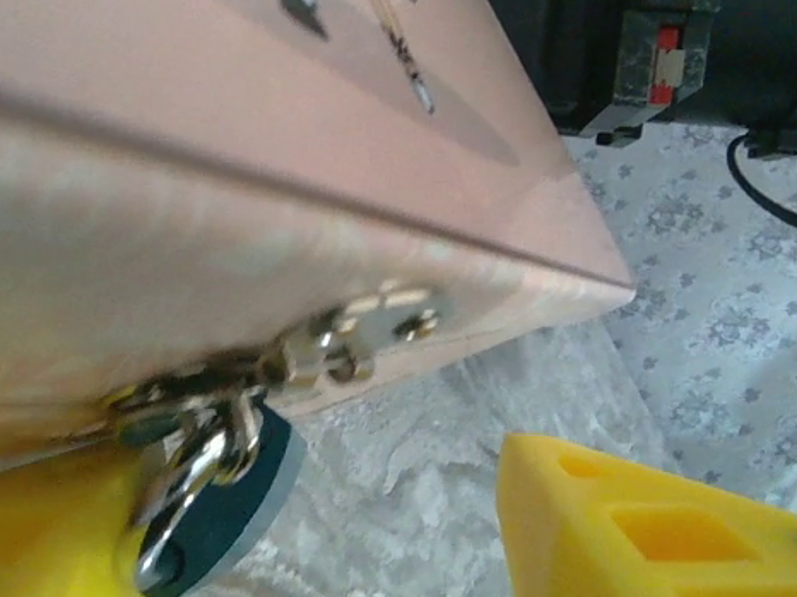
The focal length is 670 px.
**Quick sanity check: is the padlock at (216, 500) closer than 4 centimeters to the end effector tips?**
yes

